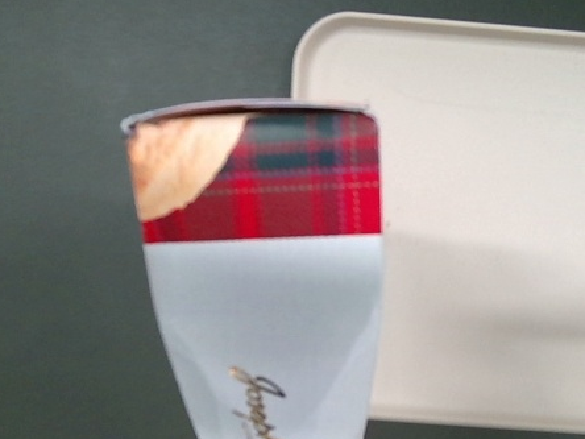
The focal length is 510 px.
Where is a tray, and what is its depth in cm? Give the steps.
Position in the image: (575, 174)
Opposite edges: (516, 427), (543, 31)
Span in pixels = √((543 - 516)² + (427 - 31)²) = 397 px
Actual span ≈ 27.3 cm
Depth = focal length · actual span / span in pixels = 510 · 27.3 / 397 = 35.1 cm
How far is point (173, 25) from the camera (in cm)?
32.9
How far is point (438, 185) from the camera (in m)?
0.346
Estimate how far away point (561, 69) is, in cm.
33.4
